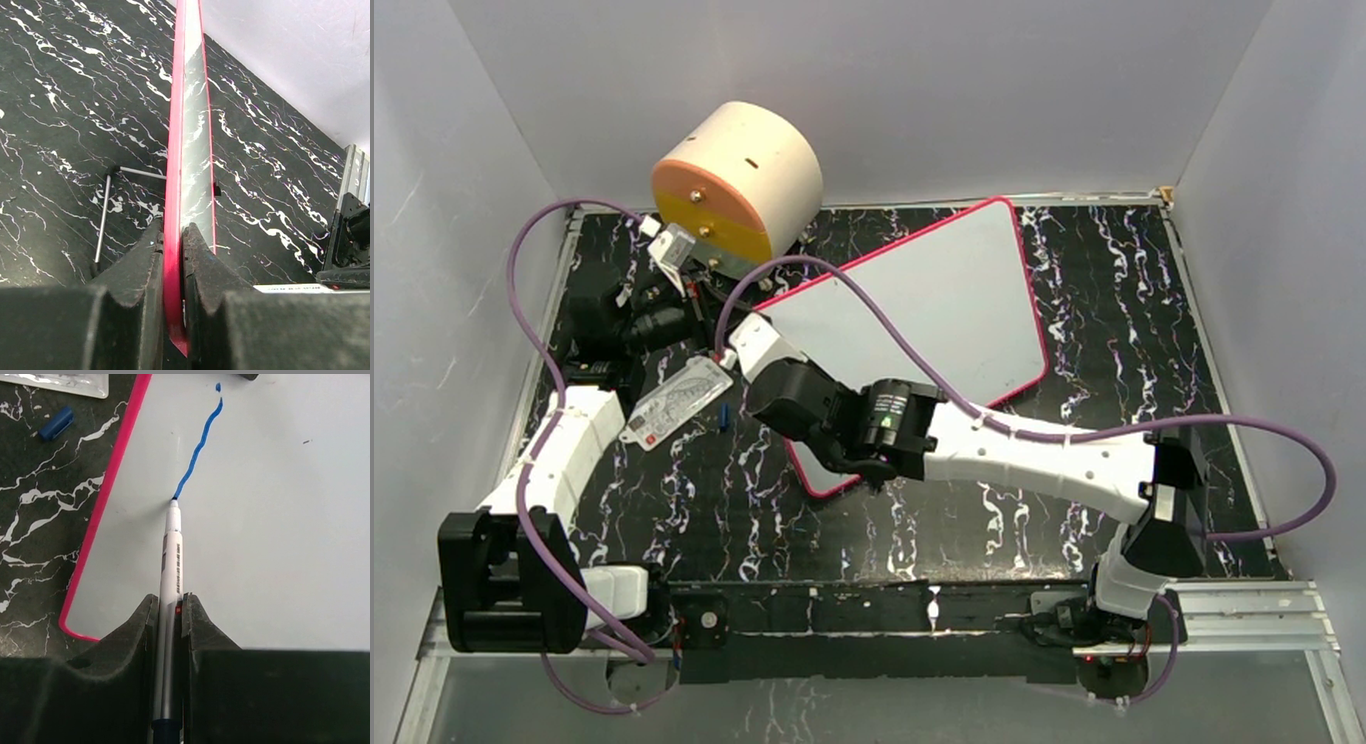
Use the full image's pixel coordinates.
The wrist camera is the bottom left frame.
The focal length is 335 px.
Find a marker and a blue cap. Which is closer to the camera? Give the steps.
Marker: pixel (172, 568), depth ≈ 15.4 cm
Blue cap: pixel (56, 422), depth ≈ 33.2 cm
Comparison: 15.4 < 33.2
Closer: marker
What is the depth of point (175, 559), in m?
0.158
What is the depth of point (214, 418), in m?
0.157
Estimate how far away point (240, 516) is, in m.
0.204
